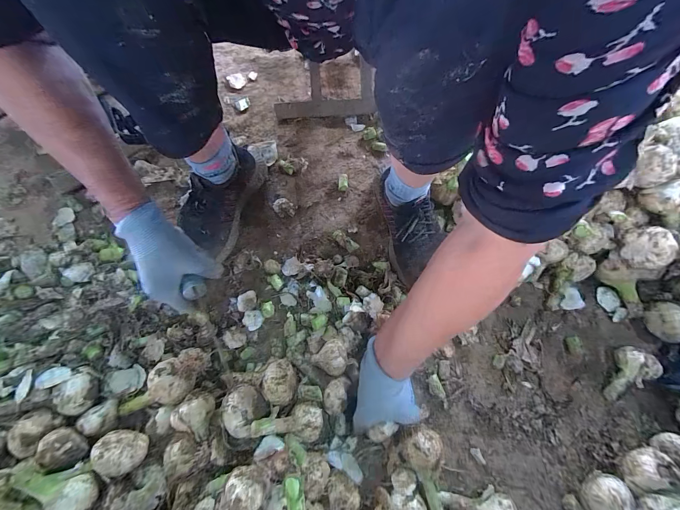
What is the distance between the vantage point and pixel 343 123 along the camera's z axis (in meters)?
0.61

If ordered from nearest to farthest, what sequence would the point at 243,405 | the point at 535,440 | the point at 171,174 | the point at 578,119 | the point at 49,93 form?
the point at 578,119, the point at 49,93, the point at 243,405, the point at 535,440, the point at 171,174

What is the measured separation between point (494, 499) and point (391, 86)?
0.49 metres

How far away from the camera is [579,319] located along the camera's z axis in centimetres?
48.0

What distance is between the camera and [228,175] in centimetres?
45.5

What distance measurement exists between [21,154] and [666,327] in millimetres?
1224

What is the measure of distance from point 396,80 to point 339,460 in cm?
43.6

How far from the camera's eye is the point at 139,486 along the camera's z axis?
13.24 inches

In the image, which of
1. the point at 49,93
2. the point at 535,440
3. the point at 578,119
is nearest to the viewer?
the point at 578,119

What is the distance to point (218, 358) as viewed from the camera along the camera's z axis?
1.439 ft

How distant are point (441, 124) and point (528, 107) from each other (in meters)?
0.09

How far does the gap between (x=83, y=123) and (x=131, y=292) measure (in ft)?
0.87

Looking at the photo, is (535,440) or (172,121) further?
(535,440)

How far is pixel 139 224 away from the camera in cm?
31.2

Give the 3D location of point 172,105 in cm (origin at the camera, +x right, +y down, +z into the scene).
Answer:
(-16.9, -15.1, 28.9)

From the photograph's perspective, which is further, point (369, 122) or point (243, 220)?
point (369, 122)

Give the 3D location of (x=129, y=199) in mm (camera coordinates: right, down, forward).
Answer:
(-227, -60, 311)

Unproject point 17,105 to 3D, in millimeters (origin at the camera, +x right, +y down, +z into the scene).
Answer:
(-299, -139, 266)

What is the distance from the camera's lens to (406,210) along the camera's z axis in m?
0.45

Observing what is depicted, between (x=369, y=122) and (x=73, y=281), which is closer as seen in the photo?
(x=73, y=281)

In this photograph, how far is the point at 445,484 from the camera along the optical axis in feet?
1.29

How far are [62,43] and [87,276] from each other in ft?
1.16

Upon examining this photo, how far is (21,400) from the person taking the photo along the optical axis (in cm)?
35.4
